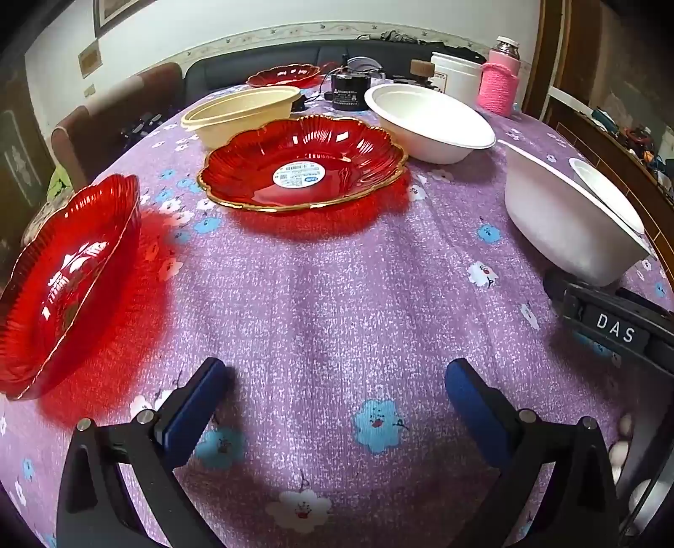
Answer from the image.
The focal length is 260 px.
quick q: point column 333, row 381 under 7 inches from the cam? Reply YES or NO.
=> YES.
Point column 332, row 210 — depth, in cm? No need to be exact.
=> The depth is 17 centimeters.
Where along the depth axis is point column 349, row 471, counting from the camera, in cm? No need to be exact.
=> Close to 9 centimeters.
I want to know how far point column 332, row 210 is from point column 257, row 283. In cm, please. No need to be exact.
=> Straight line: 7 centimeters.
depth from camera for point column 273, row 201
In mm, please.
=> 182 millimeters.
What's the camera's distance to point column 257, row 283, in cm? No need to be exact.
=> 14 centimeters or so.
